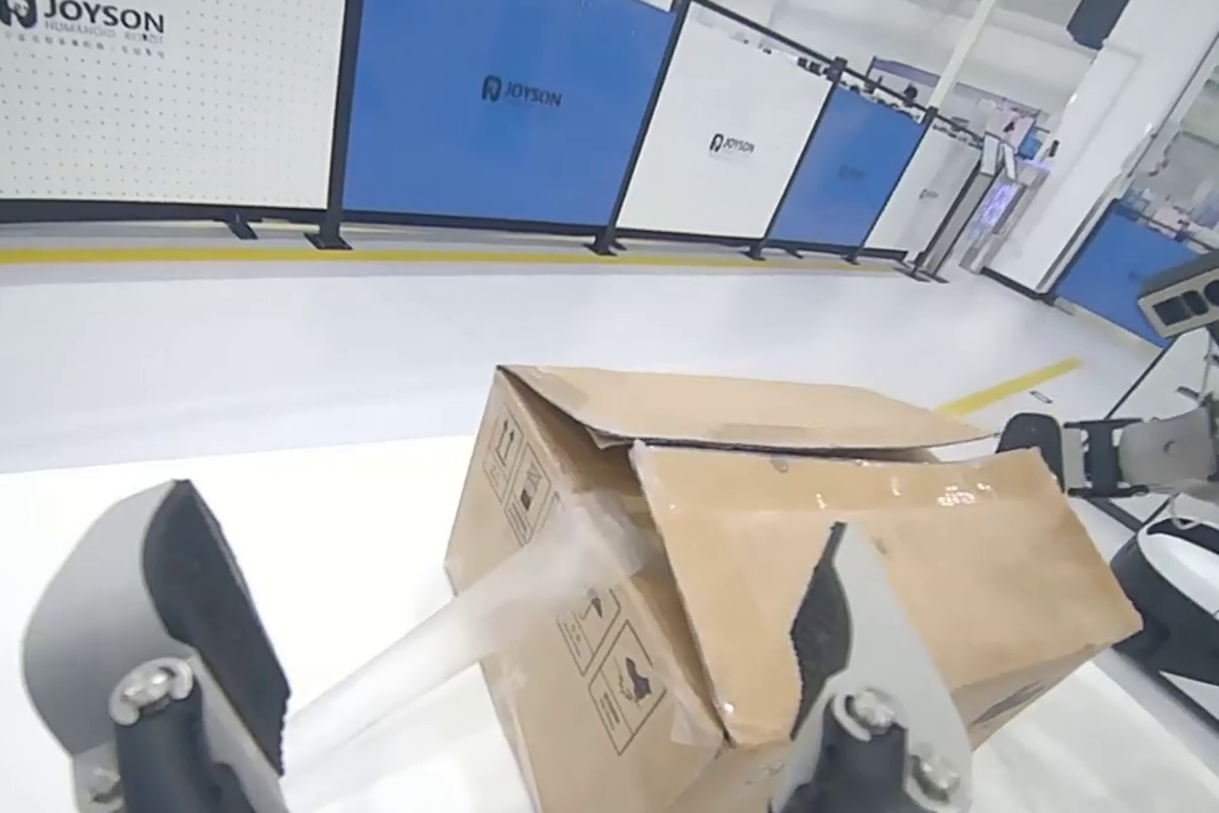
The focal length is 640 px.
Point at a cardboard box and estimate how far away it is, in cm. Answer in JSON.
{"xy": [649, 709], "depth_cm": 23.7}
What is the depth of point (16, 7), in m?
1.497
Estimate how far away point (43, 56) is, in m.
1.590
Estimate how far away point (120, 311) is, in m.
1.656
